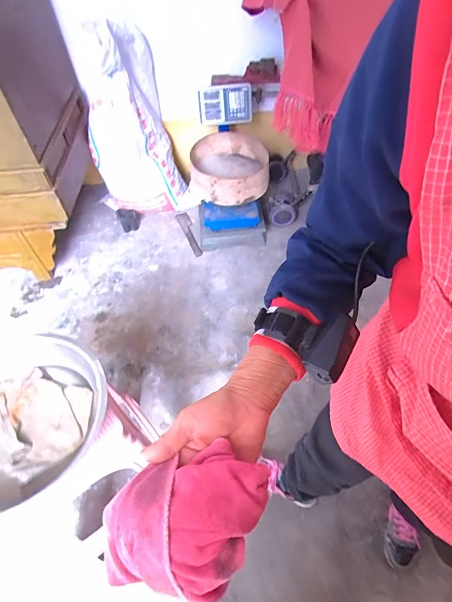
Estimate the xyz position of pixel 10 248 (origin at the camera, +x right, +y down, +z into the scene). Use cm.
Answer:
(-89.6, -21.9, 149.6)

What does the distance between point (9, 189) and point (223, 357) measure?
98.2 centimetres

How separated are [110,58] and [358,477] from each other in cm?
156.2

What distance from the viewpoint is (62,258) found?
5.471ft

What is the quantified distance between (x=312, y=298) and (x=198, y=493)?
212 millimetres

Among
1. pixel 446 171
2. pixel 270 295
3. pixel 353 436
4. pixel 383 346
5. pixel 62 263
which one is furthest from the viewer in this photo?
pixel 62 263

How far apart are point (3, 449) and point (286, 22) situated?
4.223ft

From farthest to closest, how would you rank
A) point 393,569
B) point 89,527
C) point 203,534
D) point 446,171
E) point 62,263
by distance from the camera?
point 62,263, point 89,527, point 393,569, point 203,534, point 446,171

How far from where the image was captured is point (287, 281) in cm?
38.4

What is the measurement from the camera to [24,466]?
688 mm

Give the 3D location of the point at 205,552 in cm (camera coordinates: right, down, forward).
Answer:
(-1.6, 19.0, 27.1)

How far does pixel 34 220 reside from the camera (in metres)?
1.39

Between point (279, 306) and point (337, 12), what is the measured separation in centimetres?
117.2

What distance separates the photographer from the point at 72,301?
155.3 centimetres

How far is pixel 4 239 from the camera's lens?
145.3 centimetres

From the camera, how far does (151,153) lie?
1.68 metres

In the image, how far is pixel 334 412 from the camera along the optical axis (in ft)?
2.04

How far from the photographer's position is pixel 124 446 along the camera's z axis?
772mm

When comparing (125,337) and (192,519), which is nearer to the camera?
(192,519)

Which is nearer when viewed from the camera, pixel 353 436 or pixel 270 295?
pixel 270 295

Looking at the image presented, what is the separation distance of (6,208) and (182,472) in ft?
4.59

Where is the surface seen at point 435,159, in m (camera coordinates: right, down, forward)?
(0.111, -0.075, 0.191)

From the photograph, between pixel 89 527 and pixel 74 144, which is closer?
pixel 89 527
